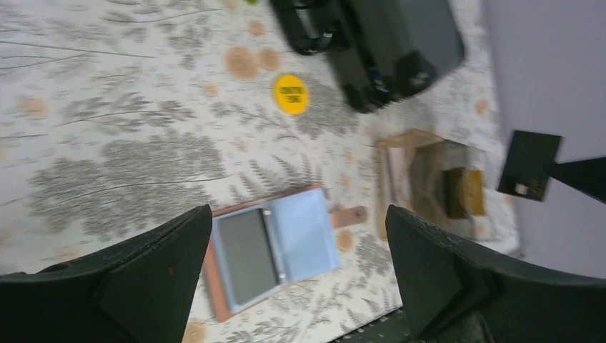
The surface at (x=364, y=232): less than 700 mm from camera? Yes.
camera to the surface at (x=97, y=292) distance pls 66 mm.
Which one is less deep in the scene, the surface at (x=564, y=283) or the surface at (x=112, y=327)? The surface at (x=564, y=283).
